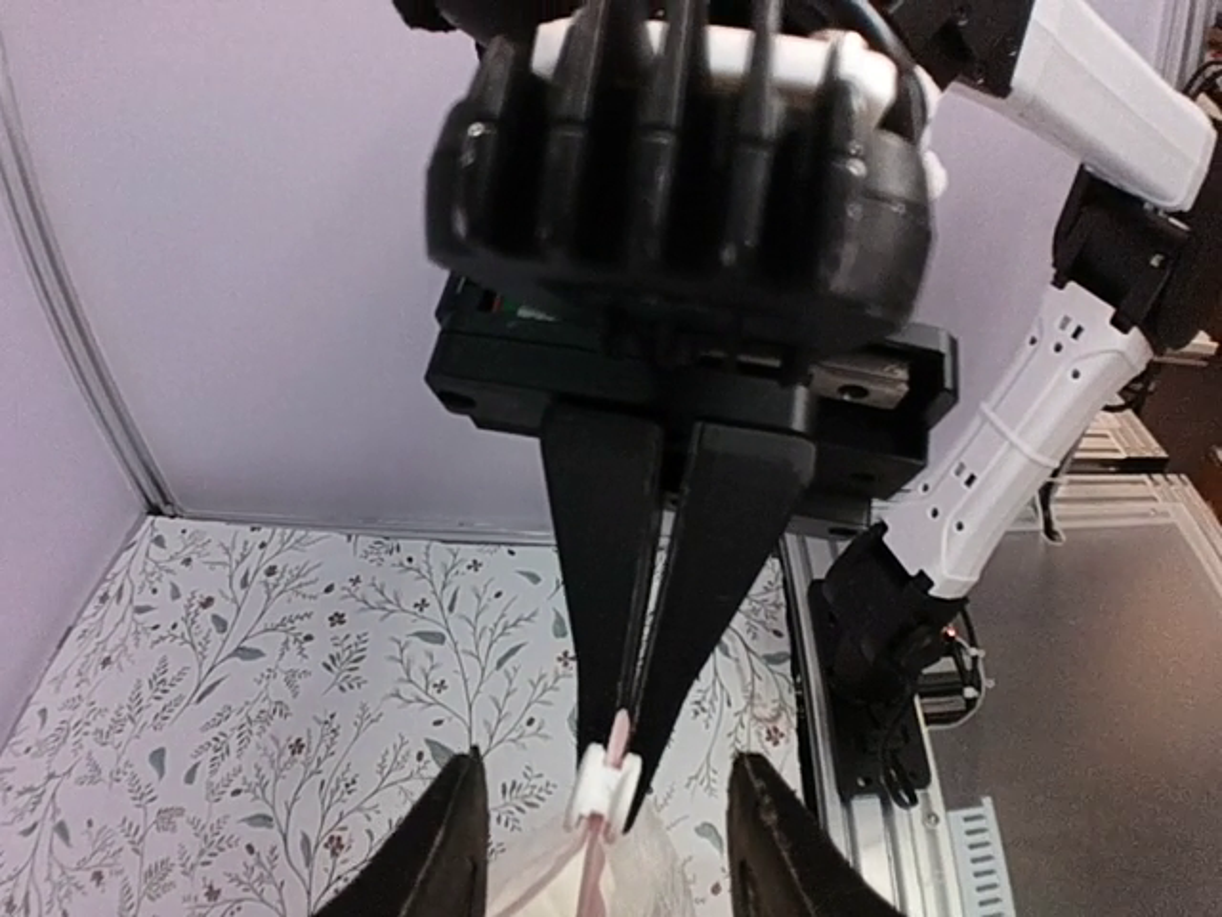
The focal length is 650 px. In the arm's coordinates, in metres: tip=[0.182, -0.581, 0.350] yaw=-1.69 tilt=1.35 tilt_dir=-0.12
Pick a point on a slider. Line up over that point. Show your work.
Slider: at (610, 780)
Spot straight below the gripper: (607, 780)
Error right in the image: about 0.001 m
Error up in the image: about 0.002 m
Image right, in the arm's axes = (cos(yaw), sin(yaw)) = (cos(-1.69), sin(-1.69)) = (-0.119, -0.993)
Image up, in the arm's axes = (-sin(yaw), cos(yaw)) = (0.993, -0.119)
Move = error right * image right + error up * image up = 0.001 * (-0.119, -0.993) + 0.002 * (0.993, -0.119) = (0.002, -0.001) m
Goal = tip + move = (0.182, -0.581) + (0.002, -0.001) = (0.184, -0.582) m
Length of the move = sqrt(0.002^2 + (-0.001)^2) = 0.002 m
Lined up before the move (within 0.02 m)? 0.002 < 0.02, so yes
